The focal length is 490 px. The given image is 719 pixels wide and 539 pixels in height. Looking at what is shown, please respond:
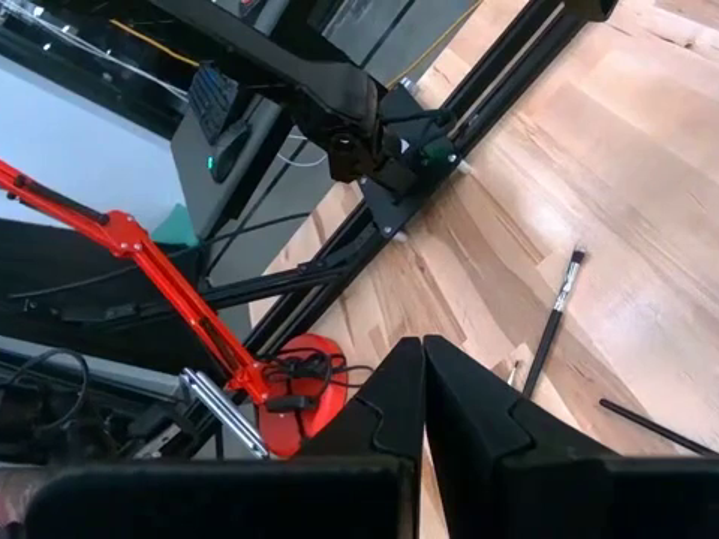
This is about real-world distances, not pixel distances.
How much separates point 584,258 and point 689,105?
0.448 feet

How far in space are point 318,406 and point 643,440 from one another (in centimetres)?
32.2

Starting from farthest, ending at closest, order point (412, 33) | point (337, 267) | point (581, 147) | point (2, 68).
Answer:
point (2, 68)
point (412, 33)
point (337, 267)
point (581, 147)

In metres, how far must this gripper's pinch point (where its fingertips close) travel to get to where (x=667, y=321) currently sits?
0.280

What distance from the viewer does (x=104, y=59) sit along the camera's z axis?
3.144m

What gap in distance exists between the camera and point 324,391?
527mm

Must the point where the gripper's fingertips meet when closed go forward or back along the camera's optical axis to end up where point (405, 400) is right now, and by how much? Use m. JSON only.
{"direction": "back", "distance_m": 0.036}

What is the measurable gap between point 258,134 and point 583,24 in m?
0.582

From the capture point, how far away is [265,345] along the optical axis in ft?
2.237

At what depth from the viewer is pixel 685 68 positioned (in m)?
0.365

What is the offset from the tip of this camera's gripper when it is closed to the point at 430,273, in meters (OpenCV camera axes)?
(0.058, -0.015, 0.396)

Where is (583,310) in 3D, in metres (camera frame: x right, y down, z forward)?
(0.170, 0.031, 0.362)

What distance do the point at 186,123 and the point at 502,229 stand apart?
1090 mm

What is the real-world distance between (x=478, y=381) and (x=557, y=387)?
314 mm

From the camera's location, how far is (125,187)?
131.13 inches

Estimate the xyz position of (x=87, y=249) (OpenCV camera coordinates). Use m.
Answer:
(-1.601, -0.119, 2.945)

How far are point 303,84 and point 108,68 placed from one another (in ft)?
10.902

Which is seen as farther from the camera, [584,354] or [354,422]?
[584,354]

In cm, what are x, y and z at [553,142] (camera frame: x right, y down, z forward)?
(17.9, -11.6, 44.0)

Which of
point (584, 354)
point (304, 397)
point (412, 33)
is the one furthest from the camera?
point (412, 33)

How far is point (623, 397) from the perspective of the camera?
31.8 centimetres

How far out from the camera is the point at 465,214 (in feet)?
1.624

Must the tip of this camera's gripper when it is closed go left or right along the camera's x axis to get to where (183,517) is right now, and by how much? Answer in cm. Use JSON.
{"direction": "left", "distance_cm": 2.9}

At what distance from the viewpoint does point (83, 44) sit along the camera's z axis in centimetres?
307.0

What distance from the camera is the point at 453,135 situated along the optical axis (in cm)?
52.7

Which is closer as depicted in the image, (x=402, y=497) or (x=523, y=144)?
(x=402, y=497)

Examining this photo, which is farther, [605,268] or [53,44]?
[53,44]
